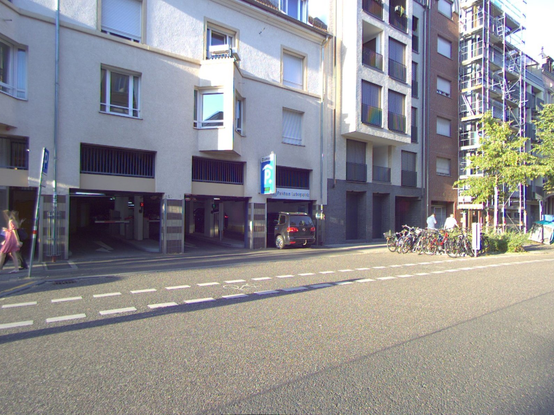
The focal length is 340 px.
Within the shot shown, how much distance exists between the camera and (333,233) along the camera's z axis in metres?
18.5

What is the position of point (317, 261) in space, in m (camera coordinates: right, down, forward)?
(1.31, 1.70, 11.17)

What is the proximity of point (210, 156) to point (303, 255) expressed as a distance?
18.2ft

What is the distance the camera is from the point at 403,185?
22.4 m

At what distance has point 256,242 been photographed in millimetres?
15435

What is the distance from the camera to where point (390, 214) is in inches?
848

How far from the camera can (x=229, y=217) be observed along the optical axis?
2417cm

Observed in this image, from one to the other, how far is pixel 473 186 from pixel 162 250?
15.1 meters

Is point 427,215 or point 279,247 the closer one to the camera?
point 279,247

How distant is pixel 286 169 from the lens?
1886 centimetres

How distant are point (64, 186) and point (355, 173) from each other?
47.6 feet

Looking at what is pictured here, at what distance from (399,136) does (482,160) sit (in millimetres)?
4684

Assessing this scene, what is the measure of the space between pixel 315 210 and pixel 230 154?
5.60 m

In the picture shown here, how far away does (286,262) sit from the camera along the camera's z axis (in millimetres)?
11078

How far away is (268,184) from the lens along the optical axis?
14.7 m

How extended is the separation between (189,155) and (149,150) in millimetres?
1564

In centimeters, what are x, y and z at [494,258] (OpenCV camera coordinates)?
(746, 171, 1216)

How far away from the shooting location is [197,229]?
2220 cm

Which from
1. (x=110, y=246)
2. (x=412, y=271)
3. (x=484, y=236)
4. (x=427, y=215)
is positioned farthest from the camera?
(x=427, y=215)

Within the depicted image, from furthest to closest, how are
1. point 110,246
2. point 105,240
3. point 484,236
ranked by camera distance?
point 105,240, point 484,236, point 110,246

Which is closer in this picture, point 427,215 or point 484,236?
point 484,236

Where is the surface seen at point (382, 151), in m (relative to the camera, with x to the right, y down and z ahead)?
(6.63, -3.35, 21.92)

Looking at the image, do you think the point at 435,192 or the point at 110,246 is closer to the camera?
the point at 110,246
